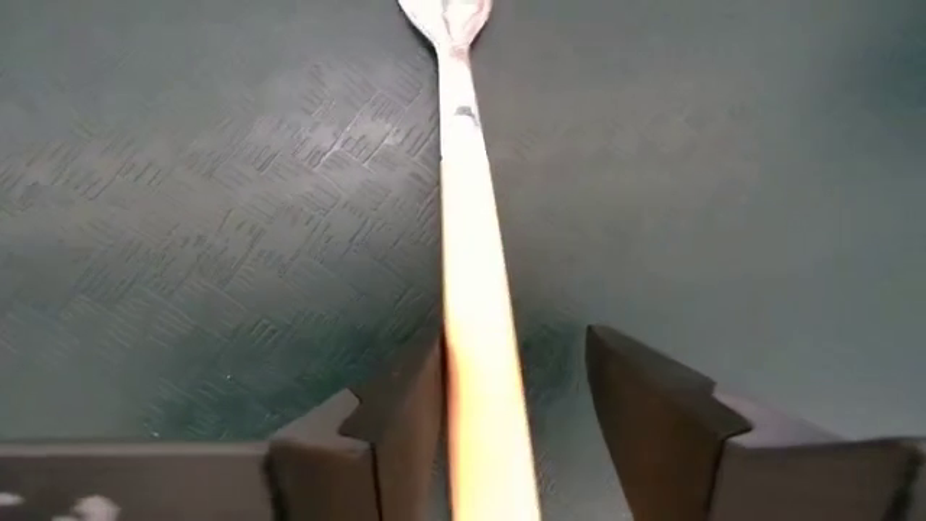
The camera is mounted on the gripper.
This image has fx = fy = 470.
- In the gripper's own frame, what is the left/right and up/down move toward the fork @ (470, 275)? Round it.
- left by 0.01 m, up by 0.02 m
